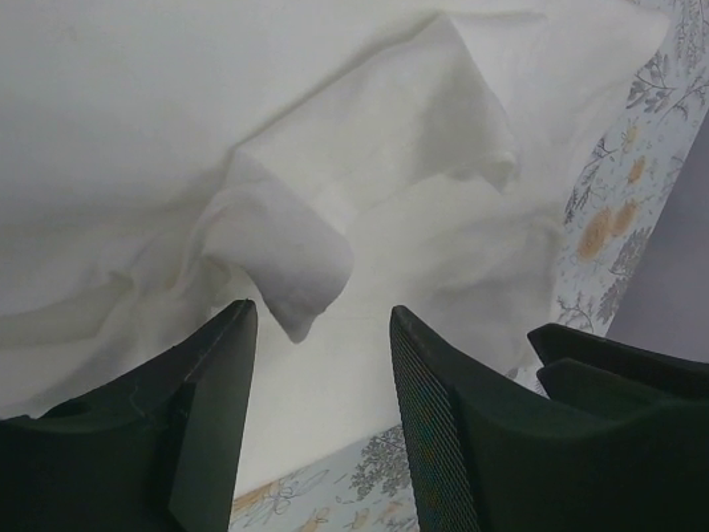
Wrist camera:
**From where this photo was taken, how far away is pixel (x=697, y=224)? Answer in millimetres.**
The depth is 449 mm.

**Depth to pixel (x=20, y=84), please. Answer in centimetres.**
Pixel (x=20, y=84) sits about 11.4 cm away.

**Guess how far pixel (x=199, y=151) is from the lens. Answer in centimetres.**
It's about 14.7 cm away.

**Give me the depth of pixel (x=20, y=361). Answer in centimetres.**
The depth is 13.7 cm.

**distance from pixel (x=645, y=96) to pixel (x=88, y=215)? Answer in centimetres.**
I'd say 33.8 cm.

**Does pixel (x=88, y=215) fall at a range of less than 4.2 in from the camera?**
no

